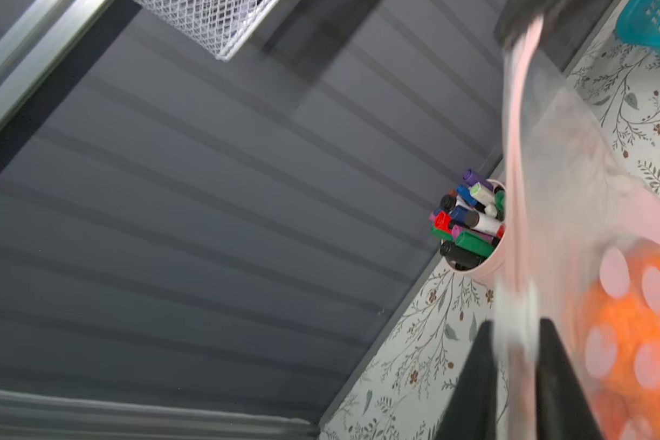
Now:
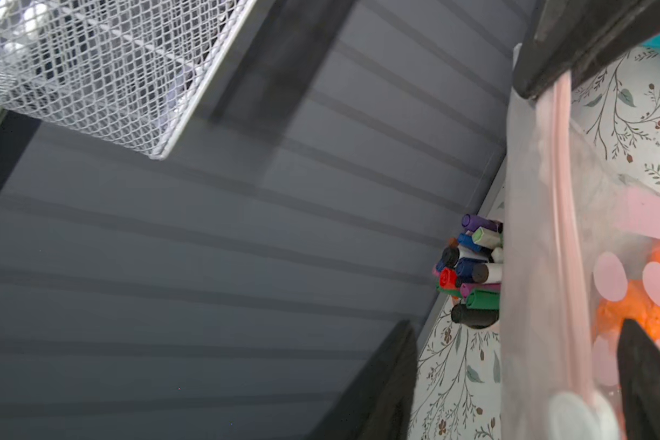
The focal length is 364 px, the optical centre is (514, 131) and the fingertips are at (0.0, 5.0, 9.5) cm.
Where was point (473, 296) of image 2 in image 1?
[461, 236]
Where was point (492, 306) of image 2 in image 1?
[477, 250]
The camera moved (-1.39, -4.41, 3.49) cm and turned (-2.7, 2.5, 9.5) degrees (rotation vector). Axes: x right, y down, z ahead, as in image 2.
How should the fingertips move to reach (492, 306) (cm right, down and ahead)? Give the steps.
Same point in image 1: (477, 250)
Lens distortion: small
Corrected for the turn = (477, 250) rotated by (2.7, -2.5, -9.5) degrees = (480, 238)
Shift in y = 238 − 306 = -68 px
Pixels from centre = 238 − 131 = 107 px
Depth = (focal length × move down − pixels from centre × move ahead) ÷ shift = (364 × (-4.41) − 107 × 3.49) ÷ (-68) = (-1605.24 − 373.43) ÷ (-68) = -1978.67 ÷ (-68) = 29.1 cm
Right of the camera ≈ -1.8 cm
Down from the camera ≈ 13.1 cm
Offset = (right, down, depth) − fingertips = (-1.8, 13.1, 29.1) − (0.0, 5.0, 9.5) = (-1.8, 8.1, 19.6) cm
Would closing now pinch that exact spot? no
